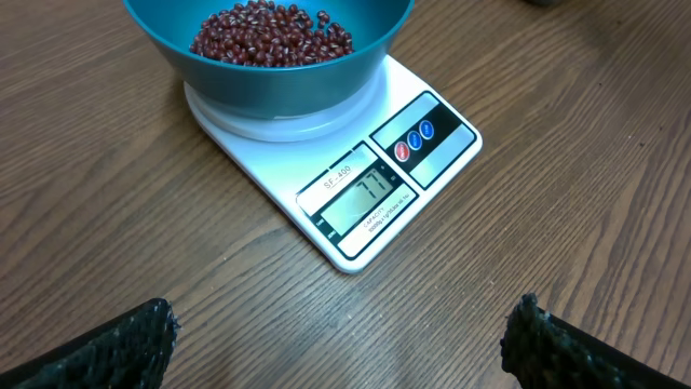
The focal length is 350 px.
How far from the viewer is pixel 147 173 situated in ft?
0.81

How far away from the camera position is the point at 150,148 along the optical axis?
256 mm

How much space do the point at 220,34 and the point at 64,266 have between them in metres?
0.18

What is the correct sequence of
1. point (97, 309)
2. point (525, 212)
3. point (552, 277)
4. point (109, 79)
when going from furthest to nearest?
point (109, 79)
point (525, 212)
point (552, 277)
point (97, 309)

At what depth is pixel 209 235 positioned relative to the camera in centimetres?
23.1

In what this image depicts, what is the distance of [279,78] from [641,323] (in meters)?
0.28

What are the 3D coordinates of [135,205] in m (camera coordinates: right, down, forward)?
(-0.143, 0.007, 0.235)

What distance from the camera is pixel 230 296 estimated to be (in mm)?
215

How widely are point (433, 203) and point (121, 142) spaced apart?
233 millimetres

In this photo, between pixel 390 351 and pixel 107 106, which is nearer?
pixel 390 351

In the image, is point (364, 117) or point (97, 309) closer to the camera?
point (97, 309)

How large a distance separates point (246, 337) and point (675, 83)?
0.44 m

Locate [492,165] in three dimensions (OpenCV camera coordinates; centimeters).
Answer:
(11.4, -2.3, 27.5)

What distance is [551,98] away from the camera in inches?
12.31

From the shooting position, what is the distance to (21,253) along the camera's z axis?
0.707 ft

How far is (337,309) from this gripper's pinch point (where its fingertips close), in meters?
0.13

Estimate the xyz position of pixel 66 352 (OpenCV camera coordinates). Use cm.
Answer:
(-5.1, 2.9, 6.3)

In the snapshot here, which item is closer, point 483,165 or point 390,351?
point 390,351

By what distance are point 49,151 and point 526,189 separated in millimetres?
352

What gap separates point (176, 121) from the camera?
0.27 m

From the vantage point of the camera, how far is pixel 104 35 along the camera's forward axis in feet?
0.99

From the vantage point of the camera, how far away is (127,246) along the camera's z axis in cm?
22.3

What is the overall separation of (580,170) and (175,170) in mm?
312

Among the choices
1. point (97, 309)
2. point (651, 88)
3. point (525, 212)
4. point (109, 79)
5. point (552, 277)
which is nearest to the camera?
point (97, 309)

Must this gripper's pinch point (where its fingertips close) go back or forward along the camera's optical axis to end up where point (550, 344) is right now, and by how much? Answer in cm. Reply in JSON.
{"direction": "back", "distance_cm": 1.7}

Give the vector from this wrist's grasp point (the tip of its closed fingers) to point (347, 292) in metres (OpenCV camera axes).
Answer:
(0.001, 0.027, 0.127)

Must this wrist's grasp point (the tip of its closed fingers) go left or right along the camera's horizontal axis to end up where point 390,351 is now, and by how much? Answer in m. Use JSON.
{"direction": "right", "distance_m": 0.027}
